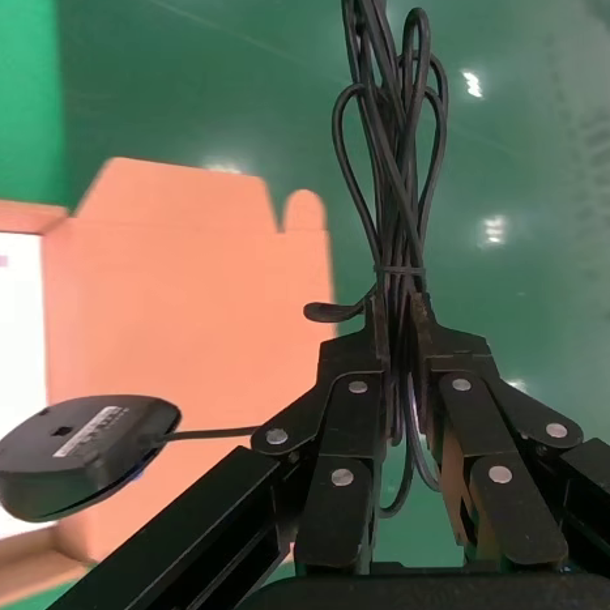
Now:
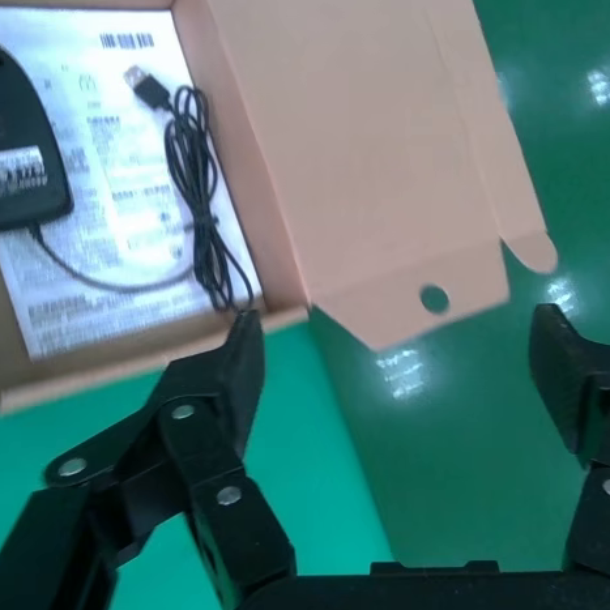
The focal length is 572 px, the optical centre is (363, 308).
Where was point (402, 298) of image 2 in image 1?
hidden
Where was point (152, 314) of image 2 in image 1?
out of view
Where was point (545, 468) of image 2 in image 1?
out of view
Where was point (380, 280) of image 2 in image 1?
hidden
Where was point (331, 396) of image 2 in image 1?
out of view
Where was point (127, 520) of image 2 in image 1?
on the gripper
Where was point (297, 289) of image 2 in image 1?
[85, 540]
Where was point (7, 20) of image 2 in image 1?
out of view
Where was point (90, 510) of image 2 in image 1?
on the gripper
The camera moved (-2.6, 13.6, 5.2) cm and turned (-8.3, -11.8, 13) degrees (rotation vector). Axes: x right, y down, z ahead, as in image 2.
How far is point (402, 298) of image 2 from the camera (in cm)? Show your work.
In image 1: hidden, so can't triangulate
Depth by eye ≈ 39.1 cm
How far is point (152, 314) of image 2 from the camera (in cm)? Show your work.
In image 1: out of view, so can't triangulate
Depth by eye ≈ 35.2 cm
